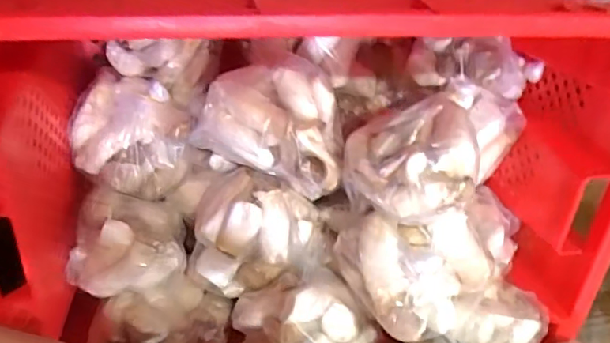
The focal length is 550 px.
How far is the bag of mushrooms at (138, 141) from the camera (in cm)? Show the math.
Endpoints: (70, 130), (190, 162)
True size ≈ 13.9 cm
Apparent size = √((190 − 70)² + (162 − 130)²) = 124 px
Distance = focal length × true size / apparent size = 550 × 13.9 / 124 = 61.7 cm
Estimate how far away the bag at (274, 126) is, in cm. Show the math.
Endpoints: (209, 84), (341, 146)
True size ≈ 15.3 cm
Apparent size = √((341 − 209)² + (146 − 84)²) = 146 px
Distance = focal length × true size / apparent size = 550 × 15.3 / 146 = 57.6 cm
